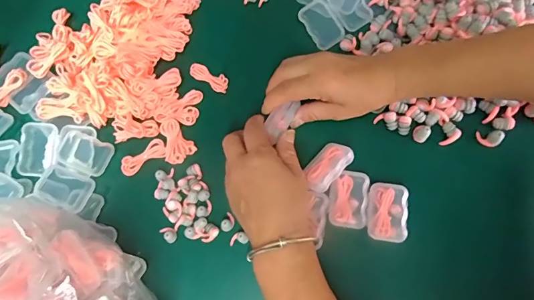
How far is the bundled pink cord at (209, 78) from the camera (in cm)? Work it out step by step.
Edges: (189, 69), (227, 87)
Real size ≈ 4.8 cm
Size in pixels = √((227 - 189)² + (87 - 69)²) = 42 px
Focal length ≈ 380 px
Distance = focal length · real size / size in pixels = 380 · 4.8 / 42 = 43.4 cm
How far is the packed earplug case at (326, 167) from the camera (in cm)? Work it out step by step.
Edges: (348, 147), (311, 189)
Real size ≈ 5.6 cm
Size in pixels = √((348 - 311)² + (189 - 147)²) = 56 px
Distance = focal length · real size / size in pixels = 380 · 5.6 / 56 = 38.0 cm
